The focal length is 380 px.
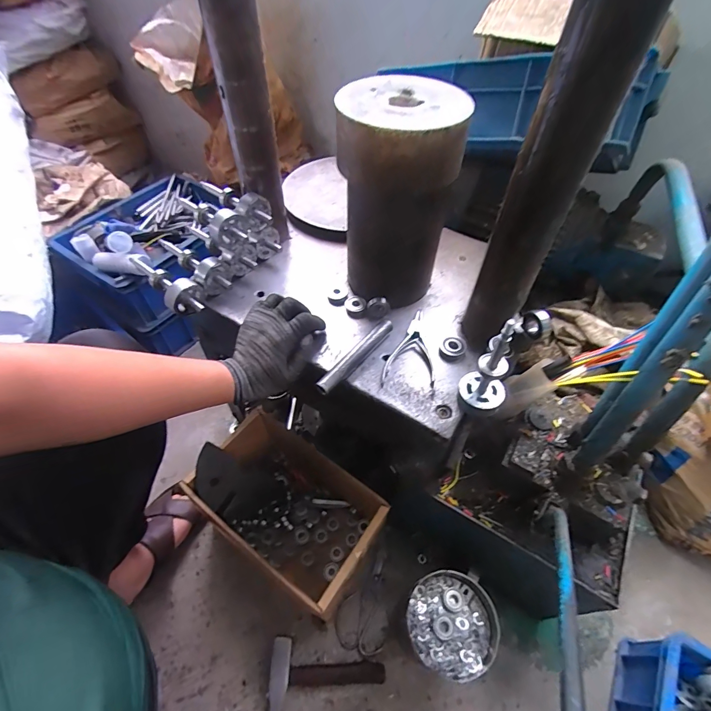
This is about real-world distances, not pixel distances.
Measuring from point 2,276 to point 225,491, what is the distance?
0.555 m

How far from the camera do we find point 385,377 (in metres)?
0.496

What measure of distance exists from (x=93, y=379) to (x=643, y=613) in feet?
3.248

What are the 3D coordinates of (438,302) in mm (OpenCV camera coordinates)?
(128, -82, 590)

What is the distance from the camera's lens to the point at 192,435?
0.926 m

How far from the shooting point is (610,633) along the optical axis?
70.5cm

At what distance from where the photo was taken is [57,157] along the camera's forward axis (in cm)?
128.2

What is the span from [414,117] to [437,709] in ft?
2.887

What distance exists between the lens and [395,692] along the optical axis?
65.4cm

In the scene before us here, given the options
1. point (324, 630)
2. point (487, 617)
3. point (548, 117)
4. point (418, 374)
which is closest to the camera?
point (548, 117)

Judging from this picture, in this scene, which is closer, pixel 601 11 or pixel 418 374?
pixel 601 11

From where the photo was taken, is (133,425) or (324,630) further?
(324,630)

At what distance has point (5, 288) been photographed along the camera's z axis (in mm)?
683

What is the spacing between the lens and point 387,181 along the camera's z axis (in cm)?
42.4

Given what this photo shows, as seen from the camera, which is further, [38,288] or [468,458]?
[38,288]

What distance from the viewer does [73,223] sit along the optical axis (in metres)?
0.949

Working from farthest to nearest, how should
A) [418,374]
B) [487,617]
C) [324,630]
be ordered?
[324,630]
[487,617]
[418,374]

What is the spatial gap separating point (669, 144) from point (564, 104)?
0.686 m

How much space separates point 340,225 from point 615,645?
2.954ft

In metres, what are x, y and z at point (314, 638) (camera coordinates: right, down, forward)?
(-0.074, 0.512, 0.693)

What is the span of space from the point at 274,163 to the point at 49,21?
3.599 feet

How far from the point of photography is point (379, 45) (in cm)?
95.0

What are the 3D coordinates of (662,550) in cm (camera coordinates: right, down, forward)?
(64.8, 41.1, 80.9)
